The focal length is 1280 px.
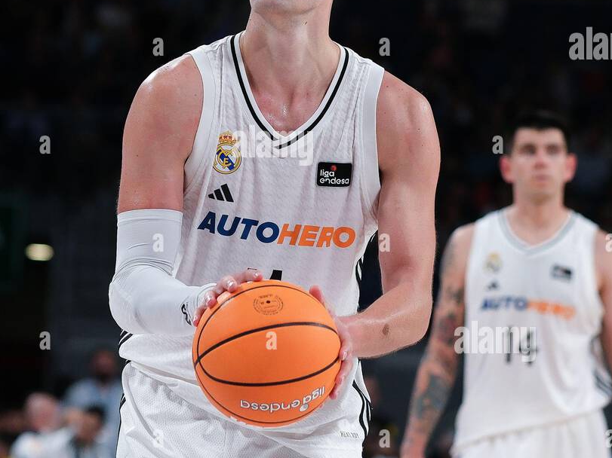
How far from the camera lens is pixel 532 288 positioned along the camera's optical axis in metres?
6.43

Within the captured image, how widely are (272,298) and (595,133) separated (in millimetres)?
9296

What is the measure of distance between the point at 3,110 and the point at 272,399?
8.08 metres

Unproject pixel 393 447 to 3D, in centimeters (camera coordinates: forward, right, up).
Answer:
(868, 59, -146)

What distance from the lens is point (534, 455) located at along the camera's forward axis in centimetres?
623

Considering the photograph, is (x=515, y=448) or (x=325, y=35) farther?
(x=515, y=448)

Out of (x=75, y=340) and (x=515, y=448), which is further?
(x=75, y=340)

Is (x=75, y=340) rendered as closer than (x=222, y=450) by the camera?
No

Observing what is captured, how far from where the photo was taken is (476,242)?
21.4ft

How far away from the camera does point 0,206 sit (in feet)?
35.2

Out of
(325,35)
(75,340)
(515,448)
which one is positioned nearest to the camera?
(325,35)

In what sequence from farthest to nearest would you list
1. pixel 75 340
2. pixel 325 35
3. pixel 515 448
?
pixel 75 340 > pixel 515 448 > pixel 325 35

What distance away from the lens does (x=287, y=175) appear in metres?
3.87

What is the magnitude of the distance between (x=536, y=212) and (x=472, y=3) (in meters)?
7.22

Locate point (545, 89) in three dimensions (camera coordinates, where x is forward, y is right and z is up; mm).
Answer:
(12672, 2364, 1380)

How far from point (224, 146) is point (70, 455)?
16.2 ft

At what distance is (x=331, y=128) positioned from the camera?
390 cm

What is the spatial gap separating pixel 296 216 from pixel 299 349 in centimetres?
62

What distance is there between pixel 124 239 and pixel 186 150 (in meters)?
0.33

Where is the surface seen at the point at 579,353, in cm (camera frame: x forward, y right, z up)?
(638, 134, -61)

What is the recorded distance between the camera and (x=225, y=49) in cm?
398

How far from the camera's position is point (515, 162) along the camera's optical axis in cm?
656

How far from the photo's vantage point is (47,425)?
8.83m
